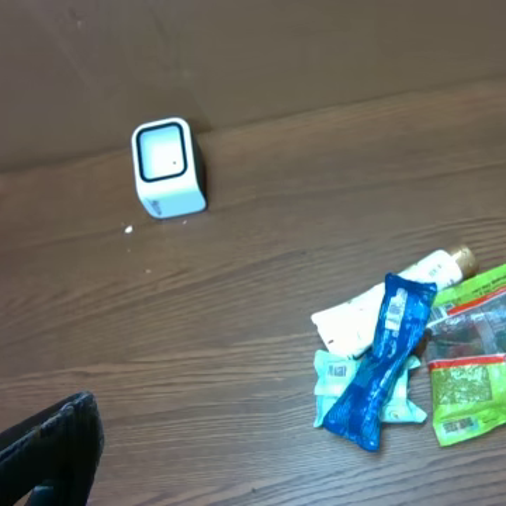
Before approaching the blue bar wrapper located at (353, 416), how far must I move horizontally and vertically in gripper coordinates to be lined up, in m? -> 0.033 m right, then 0.276 m down.
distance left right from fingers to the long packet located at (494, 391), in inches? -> 7.2 in right.
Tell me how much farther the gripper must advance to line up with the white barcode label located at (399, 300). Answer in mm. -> 371 mm.
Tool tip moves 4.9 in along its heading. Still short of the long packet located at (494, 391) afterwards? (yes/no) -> Yes.
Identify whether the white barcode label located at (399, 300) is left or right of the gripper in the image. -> Right.
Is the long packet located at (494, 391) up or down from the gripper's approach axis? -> Down.
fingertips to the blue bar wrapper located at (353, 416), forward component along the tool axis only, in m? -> 0.282 m.
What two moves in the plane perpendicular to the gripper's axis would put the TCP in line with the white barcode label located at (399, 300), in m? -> 0.087 m right, then 0.191 m down.
